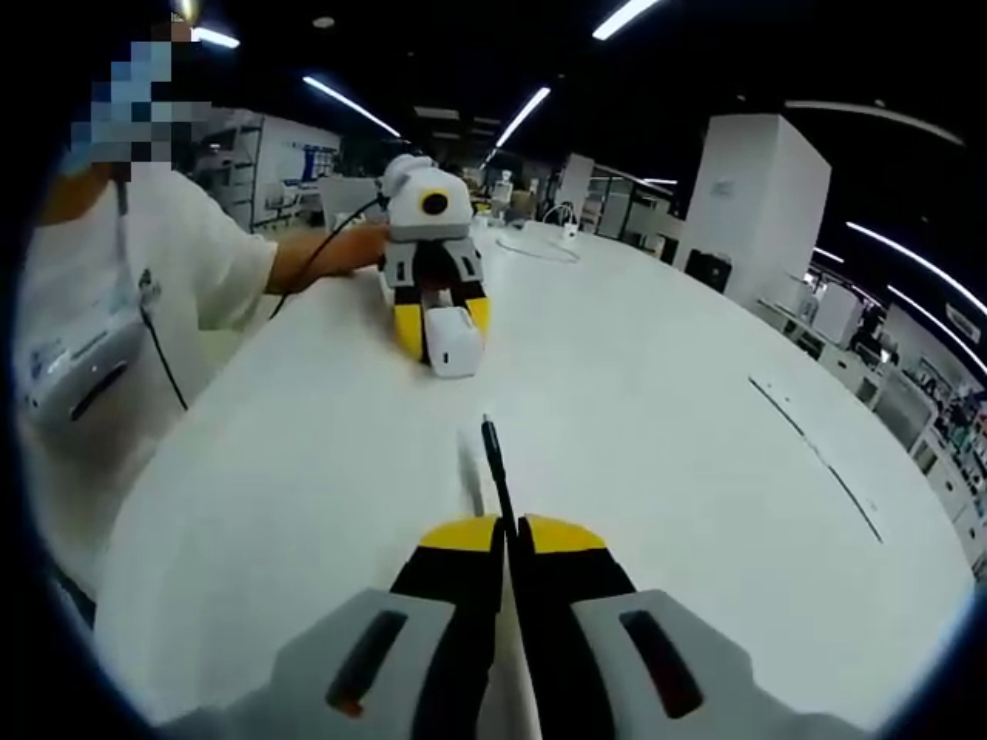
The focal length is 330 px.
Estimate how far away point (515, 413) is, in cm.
21.2
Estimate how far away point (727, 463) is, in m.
0.204
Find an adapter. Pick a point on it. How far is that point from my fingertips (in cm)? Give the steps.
Where the fingertips would meet: at (537, 509), depth ≈ 12.8 cm
Adapter: at (452, 343), depth ≈ 22.3 cm
Forward = object depth - fingertip depth = 22.3 - 12.8 = 9.5 cm
Right of the fingertips ≈ -5.1 cm
Down from the fingertips ≈ -7.8 cm
Distance = √(forward² + right² + down²) = √(9.5² + (-5.1)² + (-7.8)²) = 13.3 cm
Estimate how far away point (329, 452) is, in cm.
15.0
